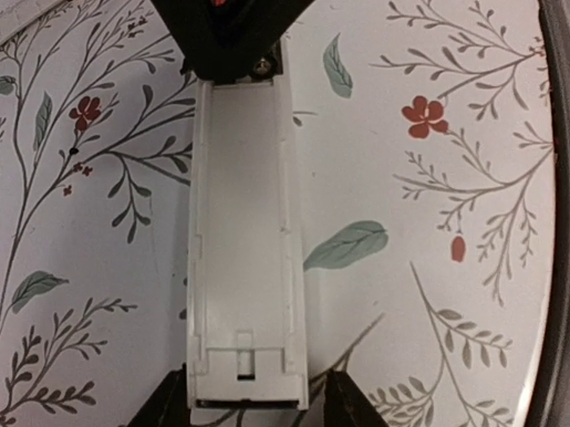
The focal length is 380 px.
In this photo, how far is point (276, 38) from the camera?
92 millimetres

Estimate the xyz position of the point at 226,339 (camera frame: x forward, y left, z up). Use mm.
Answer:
(86, 14, -30)

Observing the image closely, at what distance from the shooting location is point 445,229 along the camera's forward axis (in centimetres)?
11.7

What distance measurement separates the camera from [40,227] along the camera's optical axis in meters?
0.118

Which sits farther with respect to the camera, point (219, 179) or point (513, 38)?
point (513, 38)

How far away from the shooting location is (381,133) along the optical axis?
127 mm

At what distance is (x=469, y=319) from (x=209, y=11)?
0.382ft

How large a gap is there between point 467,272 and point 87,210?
0.130 meters

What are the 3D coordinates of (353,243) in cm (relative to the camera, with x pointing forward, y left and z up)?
(11.6, -2.1, -0.9)

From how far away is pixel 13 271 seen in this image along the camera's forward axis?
11.3 centimetres

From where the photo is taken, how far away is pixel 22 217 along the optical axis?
11.9 centimetres

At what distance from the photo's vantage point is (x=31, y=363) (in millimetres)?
103

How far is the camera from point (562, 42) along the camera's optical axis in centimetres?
14.4

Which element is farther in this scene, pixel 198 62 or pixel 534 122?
pixel 534 122

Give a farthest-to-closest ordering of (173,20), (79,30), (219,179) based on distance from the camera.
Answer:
1. (79,30)
2. (219,179)
3. (173,20)

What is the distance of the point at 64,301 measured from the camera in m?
0.110

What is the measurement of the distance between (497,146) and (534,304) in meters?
0.059

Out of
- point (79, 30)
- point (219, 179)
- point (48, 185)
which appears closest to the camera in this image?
point (219, 179)

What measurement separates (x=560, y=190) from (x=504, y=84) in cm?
4.9

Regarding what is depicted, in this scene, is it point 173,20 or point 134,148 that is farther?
point 134,148

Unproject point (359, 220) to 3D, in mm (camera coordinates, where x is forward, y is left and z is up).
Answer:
(118, -23, -2)

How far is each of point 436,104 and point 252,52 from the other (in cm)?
7.5

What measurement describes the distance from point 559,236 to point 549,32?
0.358ft
